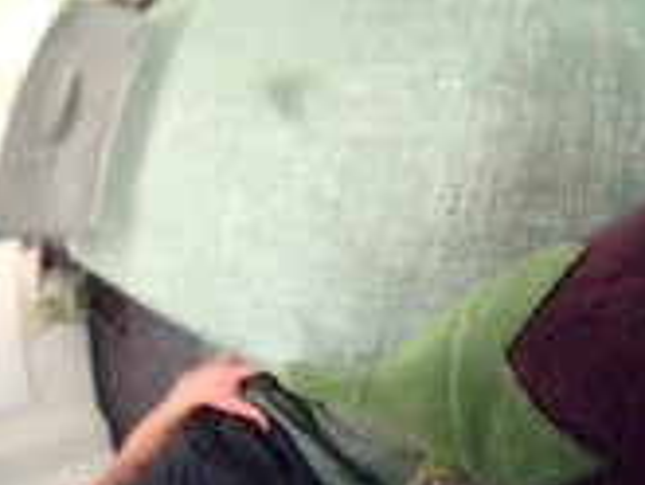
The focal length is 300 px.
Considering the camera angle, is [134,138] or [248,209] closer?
[248,209]

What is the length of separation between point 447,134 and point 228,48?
17.9 cm

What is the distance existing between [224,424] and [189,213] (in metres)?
0.284

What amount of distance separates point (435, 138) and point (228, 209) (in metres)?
0.115

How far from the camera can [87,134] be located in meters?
0.319

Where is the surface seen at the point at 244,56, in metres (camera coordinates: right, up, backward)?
(-0.051, 0.124, -0.183)

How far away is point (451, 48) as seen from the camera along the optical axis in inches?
4.05

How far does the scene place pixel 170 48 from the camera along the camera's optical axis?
0.271 metres

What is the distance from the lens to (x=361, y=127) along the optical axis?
0.123 meters

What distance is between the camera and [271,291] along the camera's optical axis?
0.142 metres

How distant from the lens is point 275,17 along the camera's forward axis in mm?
172

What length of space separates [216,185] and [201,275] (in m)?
0.055

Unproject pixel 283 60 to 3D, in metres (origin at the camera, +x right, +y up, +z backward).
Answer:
(-0.022, 0.103, -0.158)

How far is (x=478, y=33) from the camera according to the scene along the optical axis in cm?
9.7

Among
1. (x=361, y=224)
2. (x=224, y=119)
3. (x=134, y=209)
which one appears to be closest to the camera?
(x=361, y=224)

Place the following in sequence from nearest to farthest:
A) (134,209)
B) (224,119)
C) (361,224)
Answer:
(361,224) → (224,119) → (134,209)

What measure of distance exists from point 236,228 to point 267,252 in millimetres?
29

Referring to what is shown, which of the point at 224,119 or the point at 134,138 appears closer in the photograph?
the point at 224,119

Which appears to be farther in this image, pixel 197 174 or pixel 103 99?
pixel 103 99

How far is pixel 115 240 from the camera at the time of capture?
29.2cm

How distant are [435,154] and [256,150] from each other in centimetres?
9.6

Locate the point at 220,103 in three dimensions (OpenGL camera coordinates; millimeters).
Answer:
(-67, 93, -189)

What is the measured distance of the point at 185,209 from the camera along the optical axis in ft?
0.651
